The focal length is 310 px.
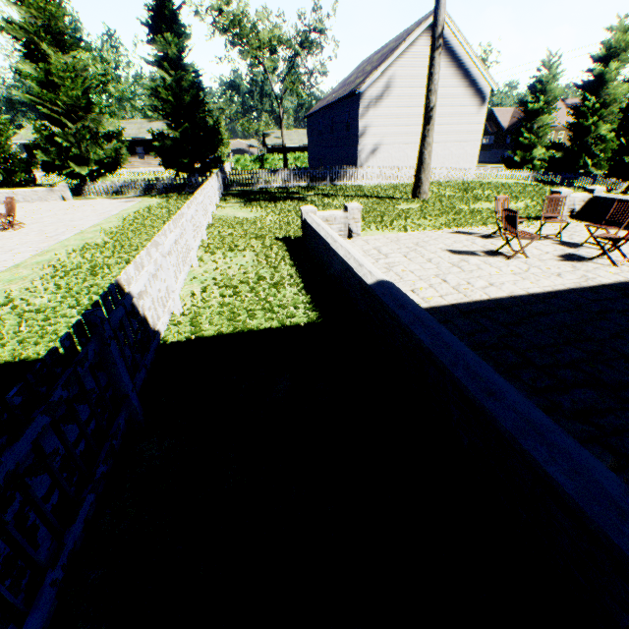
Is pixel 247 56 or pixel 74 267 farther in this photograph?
pixel 247 56

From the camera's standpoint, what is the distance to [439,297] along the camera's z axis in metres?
5.80

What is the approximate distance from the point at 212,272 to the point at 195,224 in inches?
86.6

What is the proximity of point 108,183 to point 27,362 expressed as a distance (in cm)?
2261

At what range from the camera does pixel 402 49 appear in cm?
2078

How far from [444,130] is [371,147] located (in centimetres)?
592

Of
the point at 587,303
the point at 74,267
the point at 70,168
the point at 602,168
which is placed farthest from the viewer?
the point at 602,168

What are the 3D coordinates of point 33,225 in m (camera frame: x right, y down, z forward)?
(-11.84, -3.75, 13.27)

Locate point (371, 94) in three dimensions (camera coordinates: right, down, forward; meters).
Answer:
(3.96, -15.39, 22.03)

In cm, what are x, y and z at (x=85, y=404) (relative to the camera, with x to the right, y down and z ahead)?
(-182, 71, 250)

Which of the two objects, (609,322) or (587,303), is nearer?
(609,322)

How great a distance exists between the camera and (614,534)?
1545 mm

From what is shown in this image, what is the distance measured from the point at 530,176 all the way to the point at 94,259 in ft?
96.3

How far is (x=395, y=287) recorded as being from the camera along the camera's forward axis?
13.8ft

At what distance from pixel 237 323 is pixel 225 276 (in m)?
2.35

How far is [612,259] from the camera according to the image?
6.87m

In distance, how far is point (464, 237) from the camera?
939 centimetres

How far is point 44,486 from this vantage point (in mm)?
1963

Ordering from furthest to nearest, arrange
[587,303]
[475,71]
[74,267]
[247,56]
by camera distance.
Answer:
[247,56], [475,71], [74,267], [587,303]

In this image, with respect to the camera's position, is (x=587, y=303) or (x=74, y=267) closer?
(x=587, y=303)

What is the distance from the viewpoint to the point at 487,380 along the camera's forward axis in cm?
247

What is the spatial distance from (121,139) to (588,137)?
1453 inches

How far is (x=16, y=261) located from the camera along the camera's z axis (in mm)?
8664
